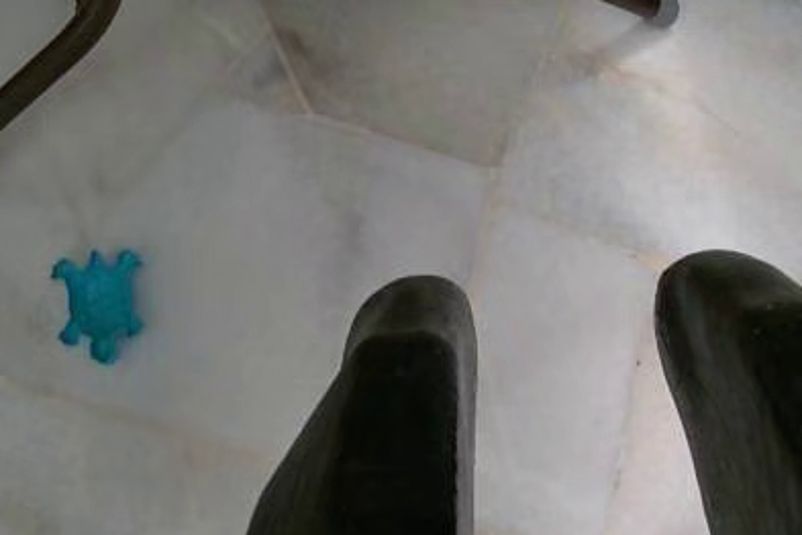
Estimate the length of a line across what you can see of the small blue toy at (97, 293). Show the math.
True size ≈ 9.0 cm
Edge pixels: (94, 252), (102, 362)
Size in the image = √((102 − 94)² + (362 − 252)²) = 110 px
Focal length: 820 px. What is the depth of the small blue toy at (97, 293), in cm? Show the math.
Distance from the camera = focal length × true size ÷ size in the image = 820 × 9.0 ÷ 110 = 67.1 cm
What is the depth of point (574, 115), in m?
0.71
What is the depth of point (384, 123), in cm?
70.7
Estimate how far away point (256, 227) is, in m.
0.69
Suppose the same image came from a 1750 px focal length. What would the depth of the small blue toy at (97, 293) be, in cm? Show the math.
Distance from the camera = focal length × true size ÷ size in the image = 1750 × 9.0 ÷ 110 = 143.2 cm
